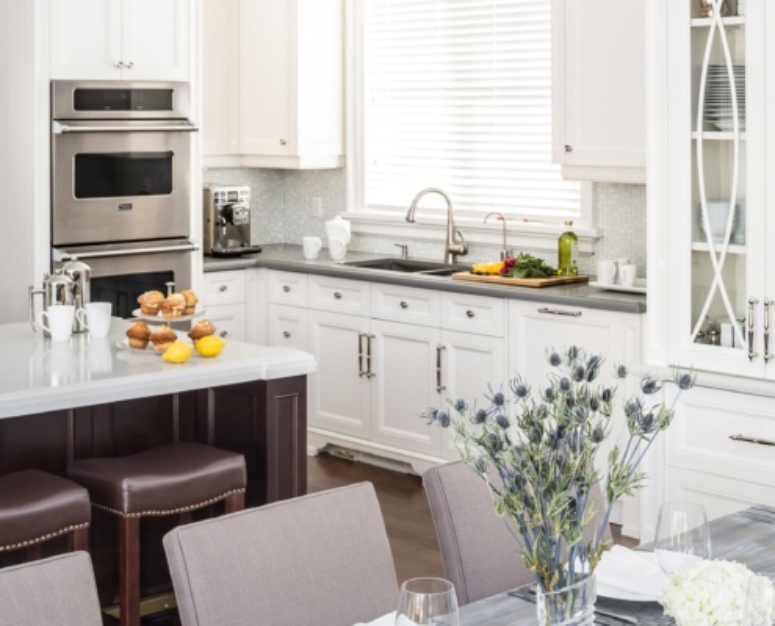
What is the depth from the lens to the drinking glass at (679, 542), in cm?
213.1
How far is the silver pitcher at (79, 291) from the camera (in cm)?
435.9
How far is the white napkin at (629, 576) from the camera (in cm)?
236.3
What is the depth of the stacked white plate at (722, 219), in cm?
433.2
